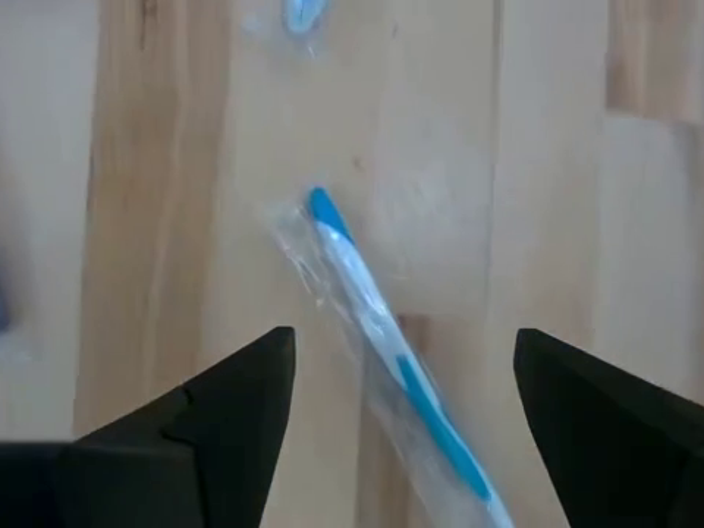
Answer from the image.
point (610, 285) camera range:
17.7 cm
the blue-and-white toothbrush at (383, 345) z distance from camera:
16.1 cm
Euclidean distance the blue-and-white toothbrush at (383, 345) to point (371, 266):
2.7 cm
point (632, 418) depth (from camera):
6.6 cm
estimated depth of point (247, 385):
7.6 cm
